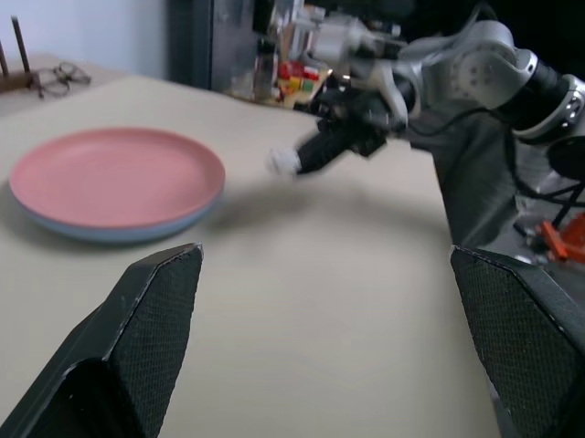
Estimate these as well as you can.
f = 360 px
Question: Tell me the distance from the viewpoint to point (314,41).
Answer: 285 mm.

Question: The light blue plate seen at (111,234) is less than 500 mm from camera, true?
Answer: Yes.

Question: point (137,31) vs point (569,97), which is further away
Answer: Point (137,31).

